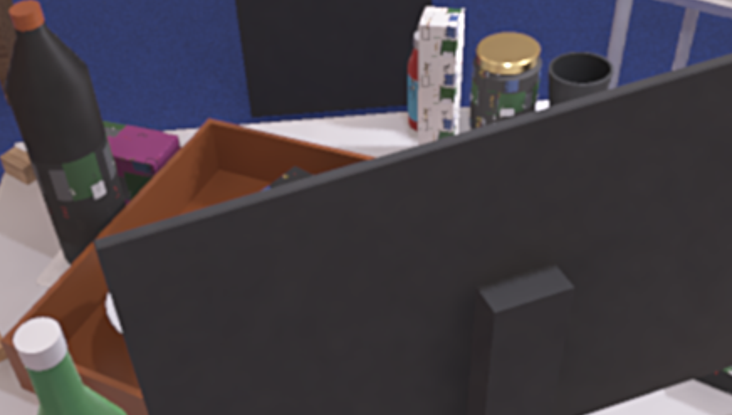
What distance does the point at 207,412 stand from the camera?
58.6cm

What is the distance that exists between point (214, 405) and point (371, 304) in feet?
0.399

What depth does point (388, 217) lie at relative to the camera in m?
0.544

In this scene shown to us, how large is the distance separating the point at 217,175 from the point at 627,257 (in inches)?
24.80

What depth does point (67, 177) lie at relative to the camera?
3.122 feet

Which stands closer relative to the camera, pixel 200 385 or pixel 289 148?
pixel 200 385

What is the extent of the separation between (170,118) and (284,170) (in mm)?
1367

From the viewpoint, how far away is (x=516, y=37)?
116.2 centimetres

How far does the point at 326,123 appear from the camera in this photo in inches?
48.99

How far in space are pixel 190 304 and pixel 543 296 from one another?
0.742 feet

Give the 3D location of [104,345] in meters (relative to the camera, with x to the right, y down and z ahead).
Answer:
(-0.276, 0.145, 0.948)

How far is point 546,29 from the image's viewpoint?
2.644m

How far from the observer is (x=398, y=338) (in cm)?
61.5

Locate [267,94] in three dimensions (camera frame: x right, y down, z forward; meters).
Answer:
(-0.248, -0.285, 2.349)

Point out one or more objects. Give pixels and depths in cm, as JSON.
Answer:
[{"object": "box", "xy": [439, 73], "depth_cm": 108.0}]

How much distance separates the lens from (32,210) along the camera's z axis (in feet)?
3.707
